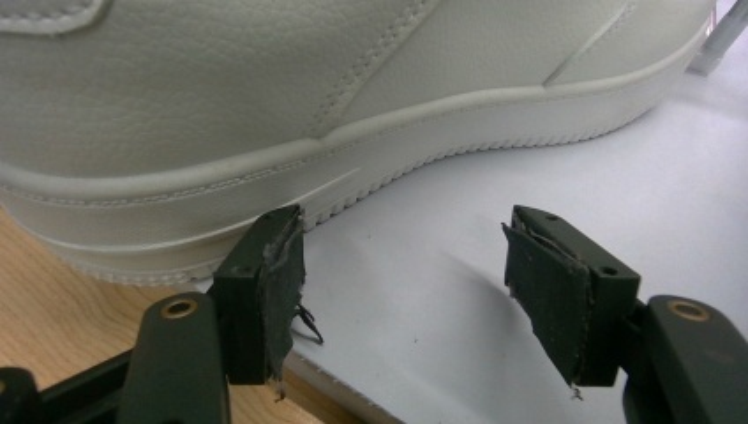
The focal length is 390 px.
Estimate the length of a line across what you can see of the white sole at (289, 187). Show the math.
True size ≈ 20.6 cm
Endpoints: (39, 237), (631, 120)
Size in the image = √((631 − 39)² + (237 − 120)²) = 603 px
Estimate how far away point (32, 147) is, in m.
0.070
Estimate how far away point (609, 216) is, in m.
0.133
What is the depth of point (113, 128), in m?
0.069
